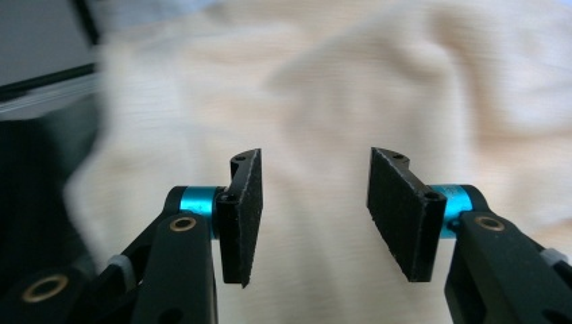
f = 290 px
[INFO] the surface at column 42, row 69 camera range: 124.1 cm.
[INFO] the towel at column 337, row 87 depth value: 22.6 cm.
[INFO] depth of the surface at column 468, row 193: 7.9 cm.
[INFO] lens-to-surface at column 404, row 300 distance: 13.8 cm.
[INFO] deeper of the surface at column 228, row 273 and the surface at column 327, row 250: The surface at column 327, row 250.
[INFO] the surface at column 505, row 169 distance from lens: 17.6 cm.
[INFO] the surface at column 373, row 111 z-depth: 20.9 cm.
